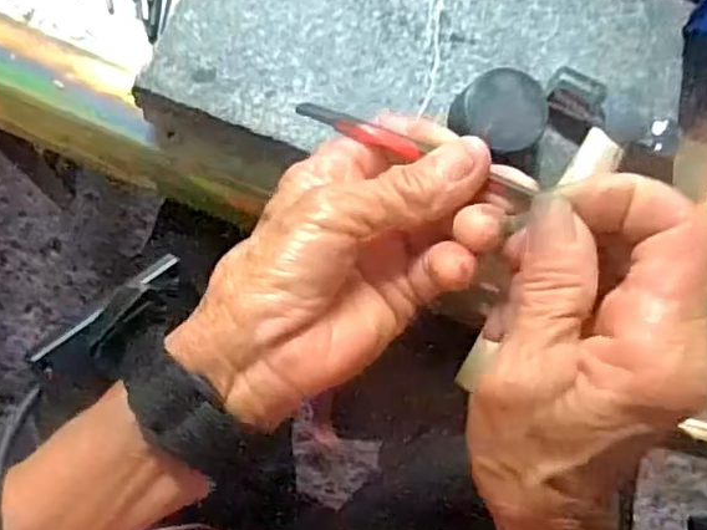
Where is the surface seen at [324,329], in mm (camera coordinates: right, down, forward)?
(-11, 21, 239)

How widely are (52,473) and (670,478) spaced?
96.1 centimetres

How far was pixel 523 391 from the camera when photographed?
219mm

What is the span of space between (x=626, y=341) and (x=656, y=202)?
3.9 cm

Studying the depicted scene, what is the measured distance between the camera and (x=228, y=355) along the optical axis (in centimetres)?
22.9

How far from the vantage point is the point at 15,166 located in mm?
837

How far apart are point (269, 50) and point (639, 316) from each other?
0.672ft

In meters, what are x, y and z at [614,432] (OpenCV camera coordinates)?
(0.069, 0.046, 0.216)

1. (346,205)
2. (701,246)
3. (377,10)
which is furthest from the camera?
(377,10)

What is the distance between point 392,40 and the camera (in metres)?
0.353

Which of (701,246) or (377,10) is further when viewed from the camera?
(377,10)

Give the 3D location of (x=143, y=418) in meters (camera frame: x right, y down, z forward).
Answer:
(-0.069, 0.051, 0.230)

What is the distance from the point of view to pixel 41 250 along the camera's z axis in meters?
0.853

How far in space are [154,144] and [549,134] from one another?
0.655 feet

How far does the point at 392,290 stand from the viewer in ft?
0.853

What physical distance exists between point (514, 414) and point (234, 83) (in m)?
0.198

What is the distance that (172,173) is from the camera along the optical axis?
15.83 inches

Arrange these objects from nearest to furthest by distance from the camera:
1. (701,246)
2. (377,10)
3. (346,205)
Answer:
(701,246) → (346,205) → (377,10)

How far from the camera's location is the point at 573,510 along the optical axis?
0.235 meters

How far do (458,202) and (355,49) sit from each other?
137 mm

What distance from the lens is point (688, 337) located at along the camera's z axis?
209 millimetres

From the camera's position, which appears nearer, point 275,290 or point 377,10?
point 275,290
